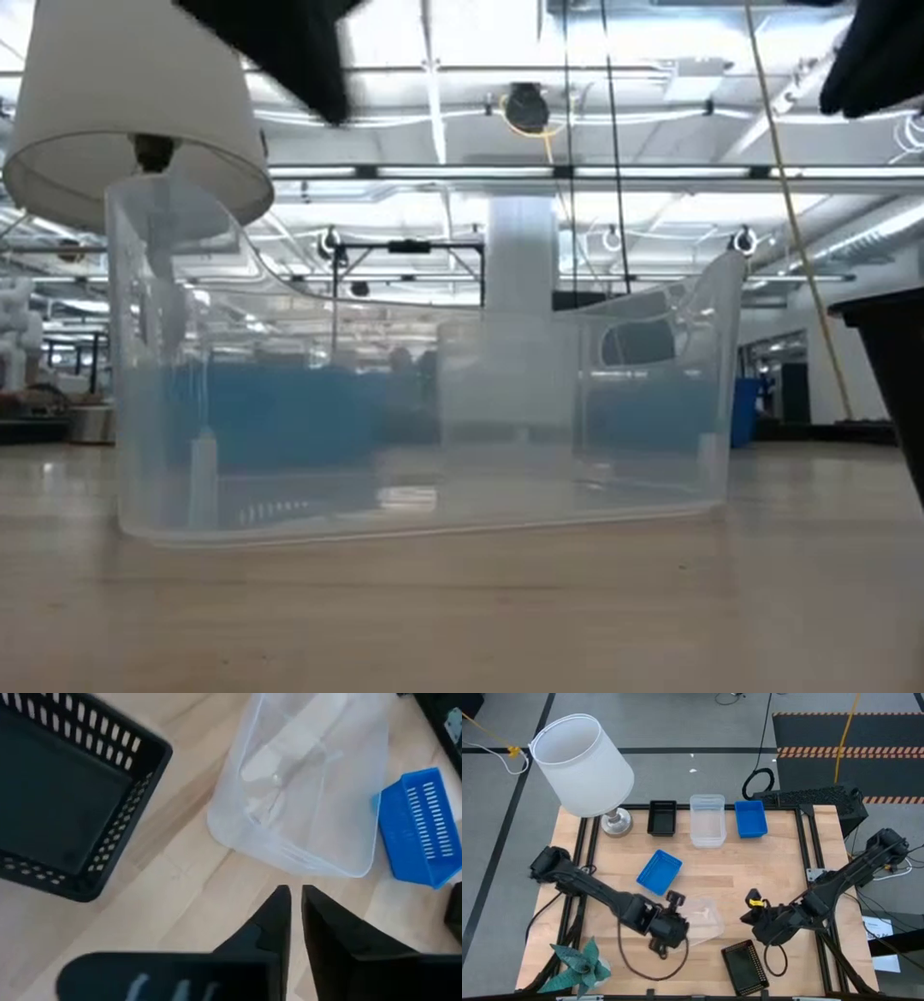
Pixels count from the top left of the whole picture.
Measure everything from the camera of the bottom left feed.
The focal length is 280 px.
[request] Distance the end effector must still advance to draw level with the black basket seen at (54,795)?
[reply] That'd be 91 millimetres.
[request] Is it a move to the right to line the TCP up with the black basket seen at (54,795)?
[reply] No
